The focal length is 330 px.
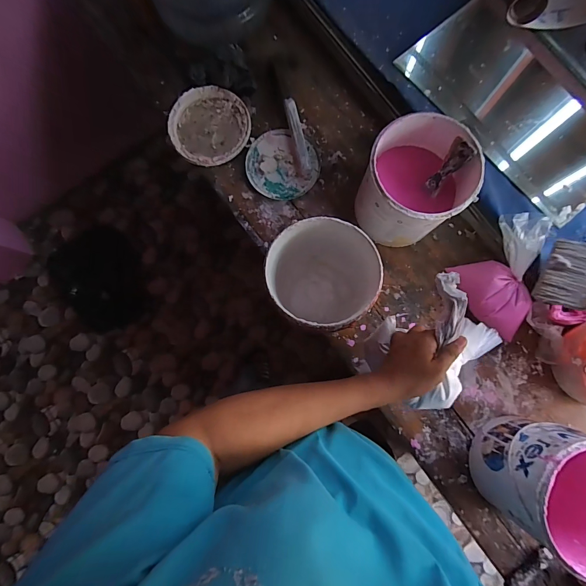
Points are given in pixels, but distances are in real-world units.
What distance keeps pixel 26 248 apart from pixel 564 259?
1836mm

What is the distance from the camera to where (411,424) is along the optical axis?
2.143ft

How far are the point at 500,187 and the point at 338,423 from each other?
568 mm

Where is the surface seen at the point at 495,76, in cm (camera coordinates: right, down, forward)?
(59.4, -63.5, 96.5)

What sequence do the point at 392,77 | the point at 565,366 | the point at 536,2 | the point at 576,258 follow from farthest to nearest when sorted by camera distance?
the point at 392,77 > the point at 565,366 > the point at 536,2 > the point at 576,258

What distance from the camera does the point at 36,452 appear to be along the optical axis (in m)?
1.453

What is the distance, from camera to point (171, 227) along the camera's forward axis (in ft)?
4.994

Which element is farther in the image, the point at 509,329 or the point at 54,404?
the point at 54,404

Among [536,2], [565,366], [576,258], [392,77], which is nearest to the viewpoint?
[576,258]

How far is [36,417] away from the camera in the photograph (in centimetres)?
145.5

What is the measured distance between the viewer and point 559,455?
1.525 ft

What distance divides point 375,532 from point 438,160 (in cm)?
62.1

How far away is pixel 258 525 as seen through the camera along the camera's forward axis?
9.39 inches

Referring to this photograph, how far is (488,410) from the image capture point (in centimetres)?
65.3

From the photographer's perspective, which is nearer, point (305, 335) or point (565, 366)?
point (565, 366)

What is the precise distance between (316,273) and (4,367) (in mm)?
1650

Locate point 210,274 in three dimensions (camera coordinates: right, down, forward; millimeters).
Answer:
(-371, -85, 1476)

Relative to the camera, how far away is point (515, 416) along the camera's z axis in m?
0.652

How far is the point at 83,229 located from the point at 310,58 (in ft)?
4.132

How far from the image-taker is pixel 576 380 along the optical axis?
592mm

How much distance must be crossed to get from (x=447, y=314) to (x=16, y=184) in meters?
1.702

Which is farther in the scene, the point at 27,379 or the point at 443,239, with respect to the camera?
the point at 27,379

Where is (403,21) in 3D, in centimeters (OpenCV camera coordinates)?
(25.0, -61.8, 74.7)
